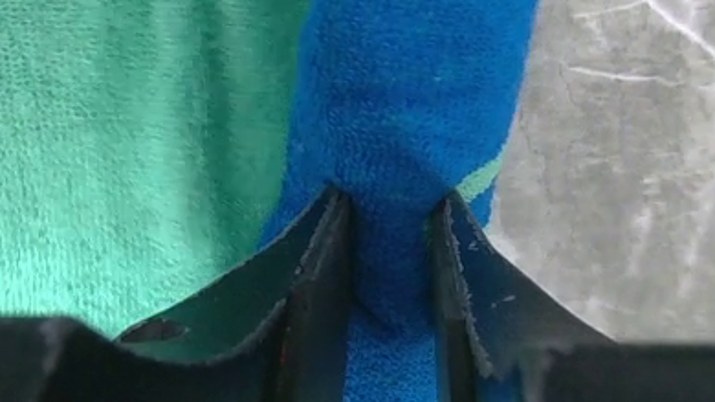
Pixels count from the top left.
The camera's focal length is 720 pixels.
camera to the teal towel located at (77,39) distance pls 13.8 cm or so.
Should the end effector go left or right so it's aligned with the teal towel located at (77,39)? Should be left.
